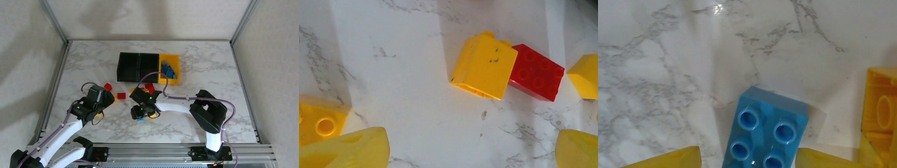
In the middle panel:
Q: How far off are the gripper fingertips from the yellow brick located at x=306, y=119? Measure in centimetres.
A: 8.9cm
Q: how far the red brick located at x=536, y=72 from gripper fingers
Measure in centimetres.
A: 11.8cm
